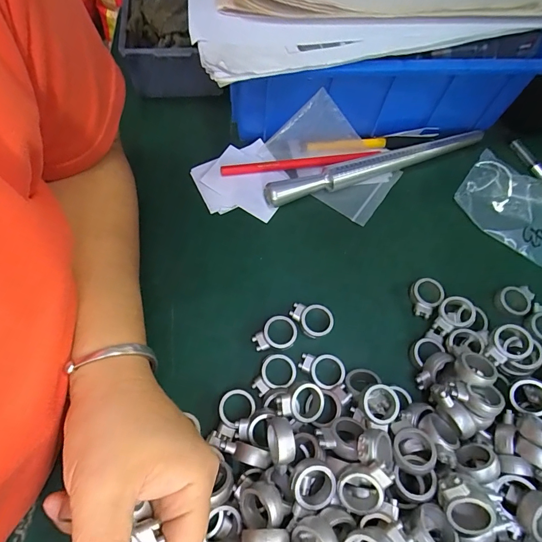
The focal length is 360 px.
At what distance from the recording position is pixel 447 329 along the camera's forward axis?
0.278 m

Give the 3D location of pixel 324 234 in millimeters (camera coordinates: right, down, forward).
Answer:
(48, -33, 324)

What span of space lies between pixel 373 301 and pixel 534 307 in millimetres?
132

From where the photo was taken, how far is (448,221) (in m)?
0.340

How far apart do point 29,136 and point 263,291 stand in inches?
7.48

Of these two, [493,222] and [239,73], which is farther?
[493,222]

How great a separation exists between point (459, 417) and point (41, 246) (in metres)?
0.258

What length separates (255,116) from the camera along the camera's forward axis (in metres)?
0.356

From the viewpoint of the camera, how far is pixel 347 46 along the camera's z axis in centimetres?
29.6

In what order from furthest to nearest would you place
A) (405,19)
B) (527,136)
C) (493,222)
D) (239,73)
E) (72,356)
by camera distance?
(527,136), (493,222), (405,19), (239,73), (72,356)

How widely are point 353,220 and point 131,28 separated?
11.38 inches

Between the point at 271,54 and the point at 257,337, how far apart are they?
0.224 metres

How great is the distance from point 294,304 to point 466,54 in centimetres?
25.1

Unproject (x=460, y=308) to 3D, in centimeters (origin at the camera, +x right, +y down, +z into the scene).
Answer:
(15.4, 3.1, 29.1)

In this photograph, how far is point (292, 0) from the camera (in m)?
0.298

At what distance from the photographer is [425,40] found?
0.293 meters

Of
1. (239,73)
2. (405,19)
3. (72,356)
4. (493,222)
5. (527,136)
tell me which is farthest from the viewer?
(527,136)

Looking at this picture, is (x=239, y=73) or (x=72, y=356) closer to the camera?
(x=72, y=356)

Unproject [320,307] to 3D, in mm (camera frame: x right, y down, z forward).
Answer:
(39, 29, 282)

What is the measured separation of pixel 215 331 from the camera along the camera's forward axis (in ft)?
0.912

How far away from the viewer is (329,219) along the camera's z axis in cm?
33.3

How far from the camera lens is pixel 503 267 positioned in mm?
317

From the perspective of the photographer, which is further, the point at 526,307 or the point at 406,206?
the point at 406,206
